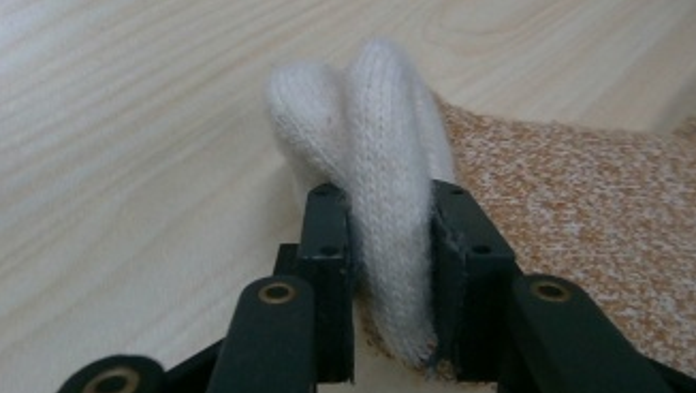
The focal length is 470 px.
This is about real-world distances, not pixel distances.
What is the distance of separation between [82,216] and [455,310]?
12.1cm

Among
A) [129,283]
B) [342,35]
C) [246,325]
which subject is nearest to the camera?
[246,325]

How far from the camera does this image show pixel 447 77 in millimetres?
192

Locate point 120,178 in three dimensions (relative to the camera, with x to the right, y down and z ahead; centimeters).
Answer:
(-7.5, -0.6, 15.1)

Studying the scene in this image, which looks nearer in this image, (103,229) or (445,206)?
(445,206)

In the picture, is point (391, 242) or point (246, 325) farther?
point (391, 242)

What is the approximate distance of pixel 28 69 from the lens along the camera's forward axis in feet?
0.540

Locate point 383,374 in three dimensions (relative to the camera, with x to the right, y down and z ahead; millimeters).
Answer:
(10, 52, 137)

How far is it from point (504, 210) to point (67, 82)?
16.2 centimetres

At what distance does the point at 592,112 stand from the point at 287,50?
13.1cm

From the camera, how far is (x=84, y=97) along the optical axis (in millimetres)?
163

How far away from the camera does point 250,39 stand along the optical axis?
0.186 m

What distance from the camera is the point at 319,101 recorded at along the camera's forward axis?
116 mm

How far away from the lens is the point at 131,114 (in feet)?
0.534

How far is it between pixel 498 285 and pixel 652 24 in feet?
0.737

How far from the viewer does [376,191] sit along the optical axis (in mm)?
93

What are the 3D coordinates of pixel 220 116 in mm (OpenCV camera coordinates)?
(-46, -29, 168)

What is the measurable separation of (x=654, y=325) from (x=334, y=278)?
119 millimetres

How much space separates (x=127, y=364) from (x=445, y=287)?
5.3 centimetres

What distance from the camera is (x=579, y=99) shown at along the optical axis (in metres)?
0.198

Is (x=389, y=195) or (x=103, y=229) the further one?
(x=103, y=229)

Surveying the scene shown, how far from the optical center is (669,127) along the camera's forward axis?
19.9 centimetres

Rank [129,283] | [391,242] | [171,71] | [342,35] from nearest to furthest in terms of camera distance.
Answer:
[391,242] < [129,283] < [171,71] < [342,35]
